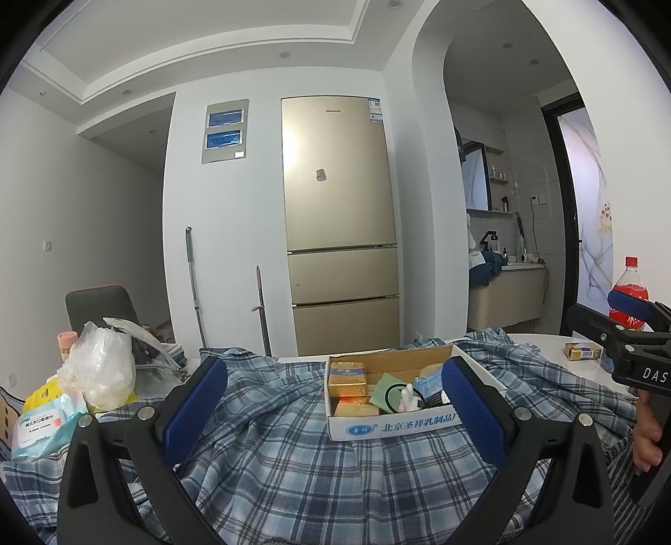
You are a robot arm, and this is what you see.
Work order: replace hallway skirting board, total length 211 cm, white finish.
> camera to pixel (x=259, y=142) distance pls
approximately 154 cm
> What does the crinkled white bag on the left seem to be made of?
It seems to be made of thin plastic.
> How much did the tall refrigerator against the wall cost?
Can't tell from the photo.
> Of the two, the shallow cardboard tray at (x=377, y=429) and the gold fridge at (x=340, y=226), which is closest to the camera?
the shallow cardboard tray
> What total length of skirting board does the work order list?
The work order lists a total length of 211 cm.
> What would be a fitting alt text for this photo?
A gripper's-eye view of a home interior, with an open box of small items resting on checked fabric in front of a tall fridge.
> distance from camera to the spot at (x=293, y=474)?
approximately 22 cm
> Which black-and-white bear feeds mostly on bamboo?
The giant panda.
